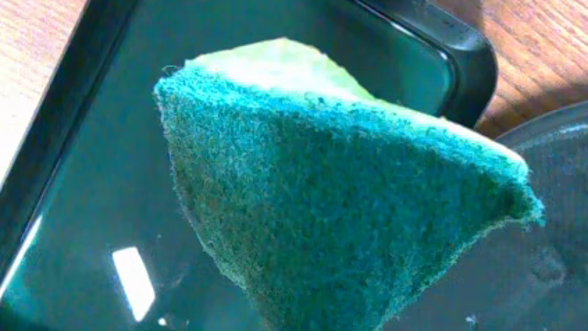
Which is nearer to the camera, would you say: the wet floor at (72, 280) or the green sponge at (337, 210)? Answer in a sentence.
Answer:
It looks like the green sponge is nearer.
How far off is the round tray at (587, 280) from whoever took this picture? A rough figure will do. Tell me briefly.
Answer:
281 millimeters.
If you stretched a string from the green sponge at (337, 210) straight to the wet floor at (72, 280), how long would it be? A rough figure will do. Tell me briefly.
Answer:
About 243 millimeters apart.
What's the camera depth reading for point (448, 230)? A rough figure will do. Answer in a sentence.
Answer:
The depth is 63 millimeters.
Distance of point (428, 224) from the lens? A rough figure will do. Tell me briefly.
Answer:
Estimated at 62 millimeters.
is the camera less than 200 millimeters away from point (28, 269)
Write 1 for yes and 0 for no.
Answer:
0
